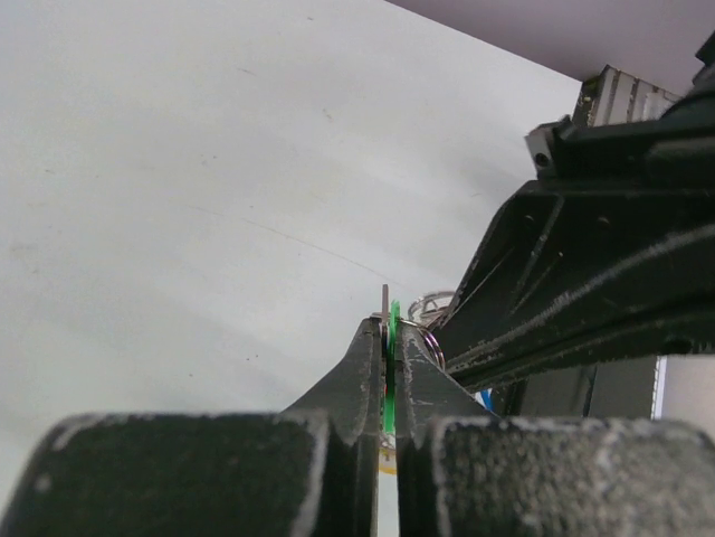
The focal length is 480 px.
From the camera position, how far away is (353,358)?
108 millimetres

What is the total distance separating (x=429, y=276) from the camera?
1.546ft

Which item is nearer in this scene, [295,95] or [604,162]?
[604,162]

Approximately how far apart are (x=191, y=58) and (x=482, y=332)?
0.569 meters

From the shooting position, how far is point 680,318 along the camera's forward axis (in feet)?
0.417

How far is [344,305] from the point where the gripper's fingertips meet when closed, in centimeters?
29.8

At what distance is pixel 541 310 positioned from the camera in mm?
140

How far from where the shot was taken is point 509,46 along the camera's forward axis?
0.718 m

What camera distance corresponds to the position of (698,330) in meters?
0.127

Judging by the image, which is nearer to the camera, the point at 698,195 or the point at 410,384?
the point at 410,384

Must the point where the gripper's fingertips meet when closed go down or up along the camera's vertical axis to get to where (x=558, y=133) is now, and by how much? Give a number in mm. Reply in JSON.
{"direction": "up", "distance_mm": 67}

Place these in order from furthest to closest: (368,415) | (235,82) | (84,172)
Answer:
(235,82) → (84,172) → (368,415)

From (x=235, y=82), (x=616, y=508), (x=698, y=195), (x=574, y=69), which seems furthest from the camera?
(x=574, y=69)

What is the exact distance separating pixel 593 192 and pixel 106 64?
59.1cm

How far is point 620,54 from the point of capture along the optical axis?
661mm

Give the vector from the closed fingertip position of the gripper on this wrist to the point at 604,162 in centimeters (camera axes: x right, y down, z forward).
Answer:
(7.3, -5.5, 0.7)

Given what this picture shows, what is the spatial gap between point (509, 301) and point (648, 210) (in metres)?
0.049

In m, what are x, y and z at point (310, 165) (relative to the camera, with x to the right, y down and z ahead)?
(-0.050, -0.112, 0.526)

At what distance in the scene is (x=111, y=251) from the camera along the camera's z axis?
1.472ft

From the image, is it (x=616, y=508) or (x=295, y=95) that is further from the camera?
(x=295, y=95)

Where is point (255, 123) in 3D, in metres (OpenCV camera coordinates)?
(-0.113, -0.162, 0.547)

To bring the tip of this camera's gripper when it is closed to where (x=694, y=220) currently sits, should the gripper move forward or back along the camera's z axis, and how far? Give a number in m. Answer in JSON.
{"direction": "back", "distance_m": 0.025}

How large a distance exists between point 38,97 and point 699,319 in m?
0.621

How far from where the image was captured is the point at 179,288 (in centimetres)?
43.7

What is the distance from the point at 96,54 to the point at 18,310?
0.324 metres

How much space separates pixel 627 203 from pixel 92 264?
435 millimetres

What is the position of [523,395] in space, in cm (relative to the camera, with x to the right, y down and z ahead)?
(14.9, 11.3, 41.8)
